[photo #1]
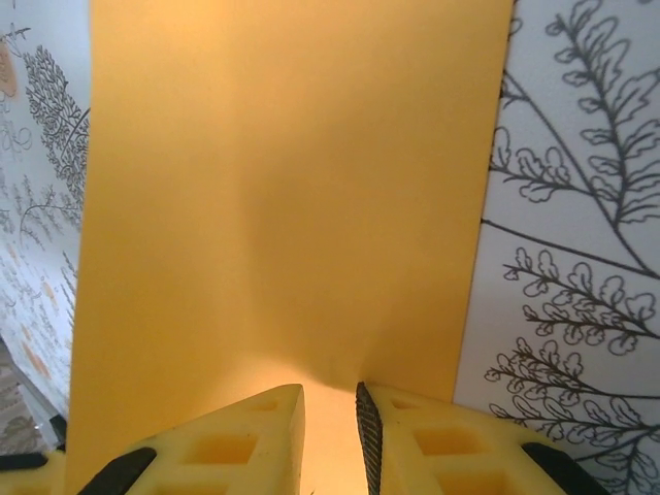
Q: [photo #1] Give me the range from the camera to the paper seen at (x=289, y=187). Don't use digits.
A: Three inches
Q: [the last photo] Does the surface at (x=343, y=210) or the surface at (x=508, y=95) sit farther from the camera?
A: The surface at (x=343, y=210)
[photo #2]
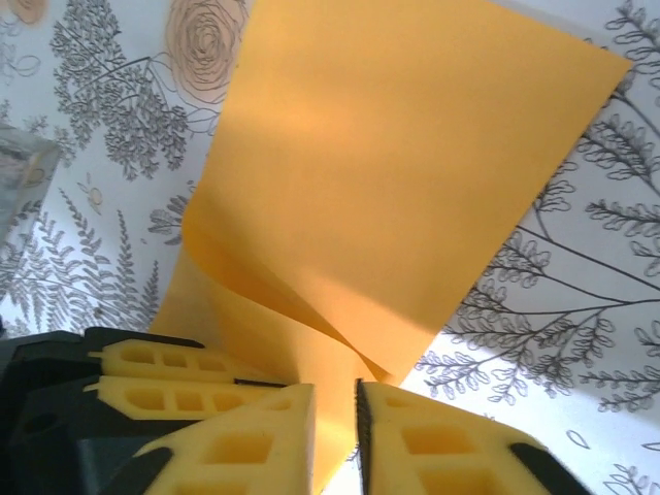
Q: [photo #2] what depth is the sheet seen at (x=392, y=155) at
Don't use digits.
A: Four inches
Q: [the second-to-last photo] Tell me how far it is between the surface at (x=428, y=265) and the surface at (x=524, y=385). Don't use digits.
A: One inch
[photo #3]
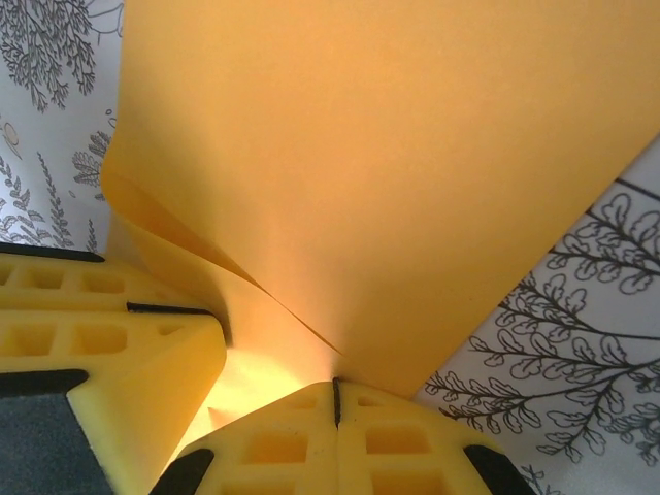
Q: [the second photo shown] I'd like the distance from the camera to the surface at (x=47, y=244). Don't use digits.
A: Eight inches
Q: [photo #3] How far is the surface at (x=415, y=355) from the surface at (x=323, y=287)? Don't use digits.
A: One inch
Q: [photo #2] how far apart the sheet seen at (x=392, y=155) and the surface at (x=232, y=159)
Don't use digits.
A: Two inches
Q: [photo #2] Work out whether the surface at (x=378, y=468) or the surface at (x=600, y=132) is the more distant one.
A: The surface at (x=600, y=132)
